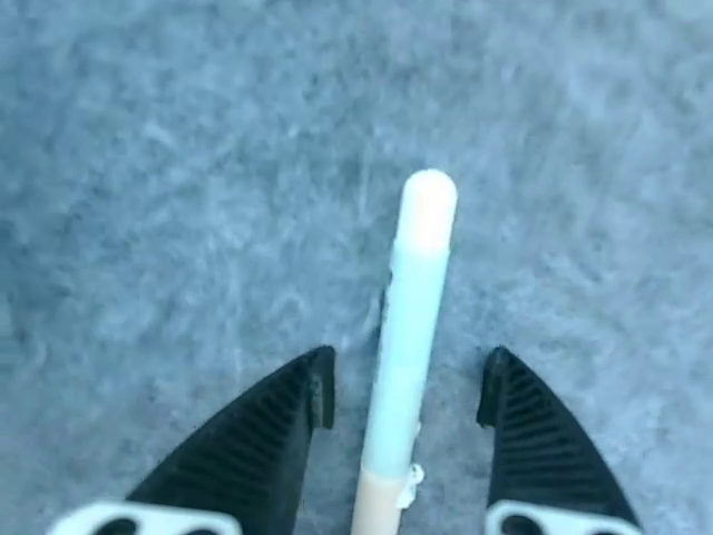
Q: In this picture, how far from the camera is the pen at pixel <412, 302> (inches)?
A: About 4.5 in from the camera.
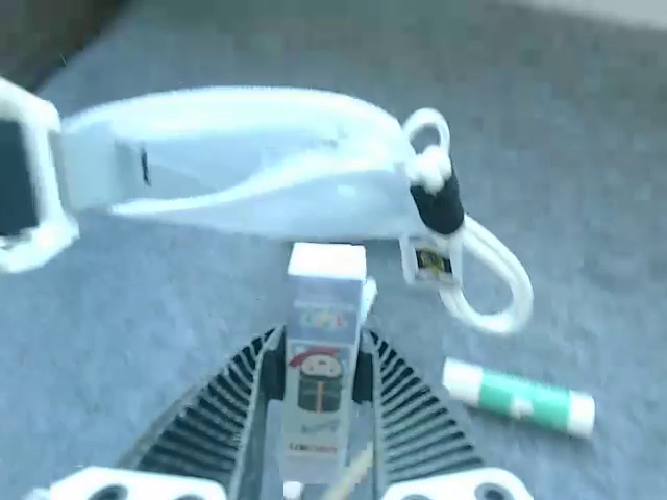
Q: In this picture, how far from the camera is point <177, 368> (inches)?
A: About 13.3 in from the camera.
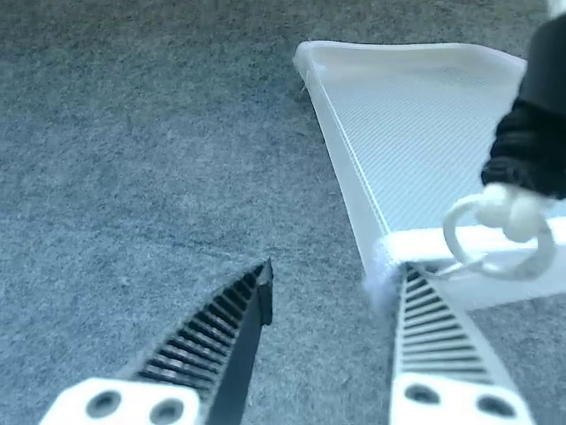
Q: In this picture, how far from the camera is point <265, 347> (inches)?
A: About 8.8 in from the camera.
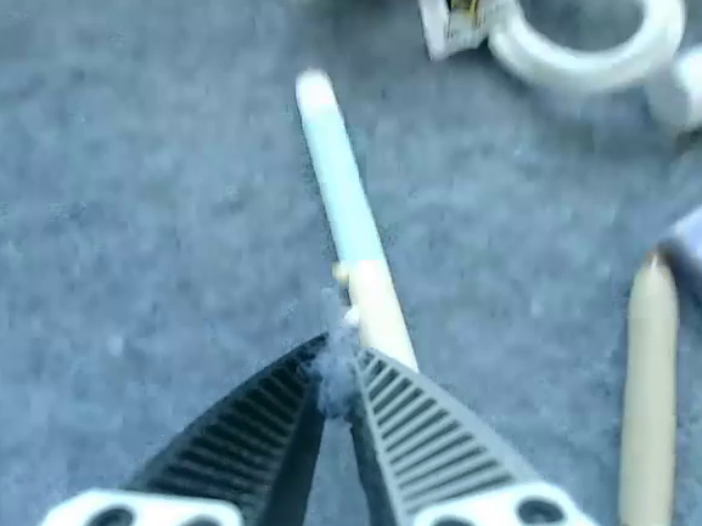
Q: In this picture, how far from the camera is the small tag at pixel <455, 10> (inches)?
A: About 6.0 in from the camera.
